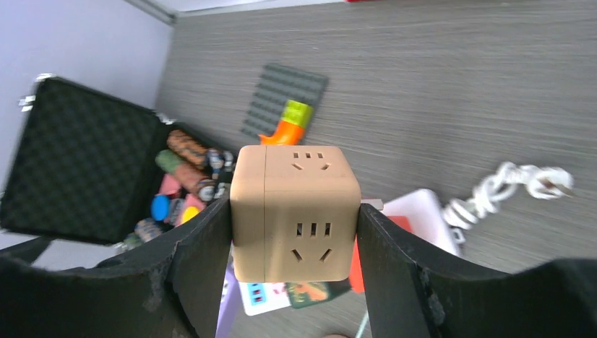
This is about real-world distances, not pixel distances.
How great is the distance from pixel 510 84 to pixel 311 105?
243mm

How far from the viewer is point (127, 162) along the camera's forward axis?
628mm

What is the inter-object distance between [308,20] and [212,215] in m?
0.454

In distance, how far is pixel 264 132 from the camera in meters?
0.503

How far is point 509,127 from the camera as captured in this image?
317 millimetres

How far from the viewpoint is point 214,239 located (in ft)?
0.359

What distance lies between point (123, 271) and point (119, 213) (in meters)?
0.684

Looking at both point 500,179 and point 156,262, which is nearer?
point 156,262

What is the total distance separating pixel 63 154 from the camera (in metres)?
0.571

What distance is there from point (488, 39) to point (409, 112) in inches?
4.39

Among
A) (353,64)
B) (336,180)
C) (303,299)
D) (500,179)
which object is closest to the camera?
(336,180)

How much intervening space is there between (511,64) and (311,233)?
31.8 cm

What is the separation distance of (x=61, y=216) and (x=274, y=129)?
1.505 ft

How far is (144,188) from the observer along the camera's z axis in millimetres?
648

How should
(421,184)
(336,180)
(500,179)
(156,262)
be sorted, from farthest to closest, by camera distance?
(421,184), (500,179), (336,180), (156,262)

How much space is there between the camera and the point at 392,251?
0.085 metres

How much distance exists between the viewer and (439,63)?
14.40 inches

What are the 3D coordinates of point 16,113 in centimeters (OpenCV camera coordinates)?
(-54.1, -10.6, 60.1)

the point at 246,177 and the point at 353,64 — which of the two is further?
the point at 353,64

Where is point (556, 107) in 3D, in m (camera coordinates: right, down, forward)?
(0.250, -0.060, 0.297)

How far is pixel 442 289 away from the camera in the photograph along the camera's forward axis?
54 millimetres

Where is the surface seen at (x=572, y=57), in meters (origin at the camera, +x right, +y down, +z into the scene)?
(0.262, -0.107, 0.295)

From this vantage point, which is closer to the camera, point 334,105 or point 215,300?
point 215,300
